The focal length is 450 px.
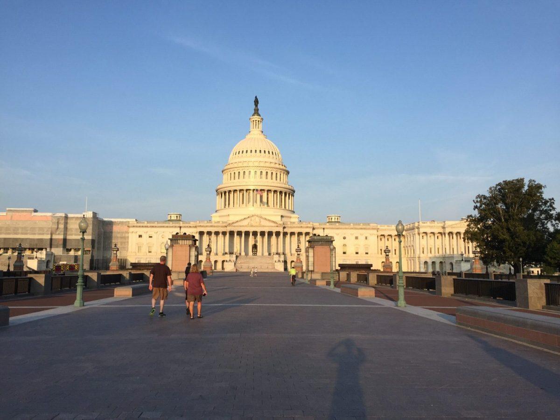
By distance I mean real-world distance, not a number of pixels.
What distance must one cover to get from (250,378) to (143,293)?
24.3 metres

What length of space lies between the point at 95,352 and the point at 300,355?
4.62m

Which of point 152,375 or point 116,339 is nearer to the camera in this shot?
point 152,375

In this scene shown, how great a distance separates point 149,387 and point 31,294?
2374cm

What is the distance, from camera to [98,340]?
11688 millimetres

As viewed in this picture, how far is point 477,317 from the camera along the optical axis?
14.0m

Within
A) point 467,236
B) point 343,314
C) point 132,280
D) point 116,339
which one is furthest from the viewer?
point 467,236

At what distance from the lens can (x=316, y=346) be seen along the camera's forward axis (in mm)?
11156

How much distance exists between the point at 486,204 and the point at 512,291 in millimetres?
46225

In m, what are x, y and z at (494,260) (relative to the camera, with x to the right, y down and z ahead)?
(31.59, 7.44, 66.88)

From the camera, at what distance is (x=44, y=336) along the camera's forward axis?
12320 millimetres

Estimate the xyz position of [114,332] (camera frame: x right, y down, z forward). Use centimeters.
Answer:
(-481, 355, 1322)

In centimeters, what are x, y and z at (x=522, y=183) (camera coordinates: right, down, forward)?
(3324, -368, 6238)

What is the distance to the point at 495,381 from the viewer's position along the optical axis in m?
8.02

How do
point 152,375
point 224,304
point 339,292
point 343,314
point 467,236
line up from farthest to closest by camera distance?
1. point 467,236
2. point 339,292
3. point 224,304
4. point 343,314
5. point 152,375

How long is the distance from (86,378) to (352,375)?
4750mm

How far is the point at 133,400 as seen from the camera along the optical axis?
22.2ft

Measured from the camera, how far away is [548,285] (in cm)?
2009

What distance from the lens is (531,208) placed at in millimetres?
63500

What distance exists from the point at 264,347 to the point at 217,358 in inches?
65.0

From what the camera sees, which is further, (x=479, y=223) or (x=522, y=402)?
(x=479, y=223)

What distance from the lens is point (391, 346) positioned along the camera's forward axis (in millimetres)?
11133

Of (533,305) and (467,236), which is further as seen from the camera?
(467,236)
